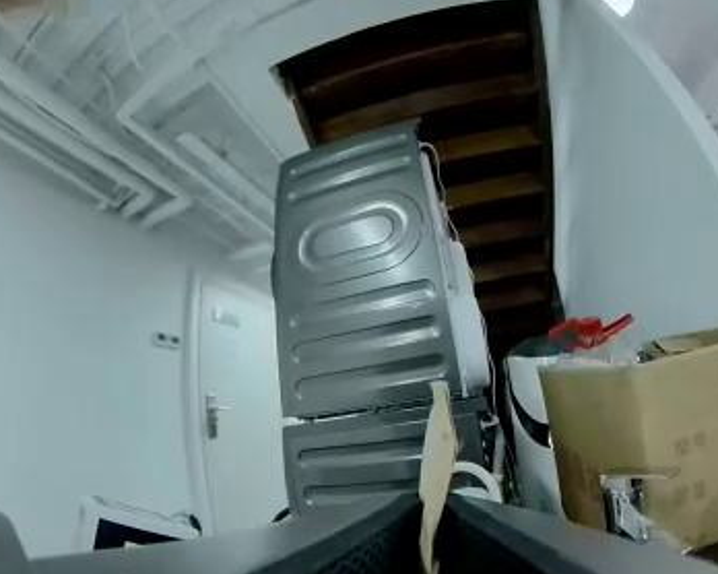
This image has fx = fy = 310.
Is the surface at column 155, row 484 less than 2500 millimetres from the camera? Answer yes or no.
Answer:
Yes
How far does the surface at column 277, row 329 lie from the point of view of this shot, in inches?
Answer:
33.5
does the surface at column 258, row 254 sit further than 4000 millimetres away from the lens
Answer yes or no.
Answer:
No
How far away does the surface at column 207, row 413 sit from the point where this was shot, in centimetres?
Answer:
212.2
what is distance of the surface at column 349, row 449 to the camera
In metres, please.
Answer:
0.673
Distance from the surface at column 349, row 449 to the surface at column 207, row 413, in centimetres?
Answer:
188.7
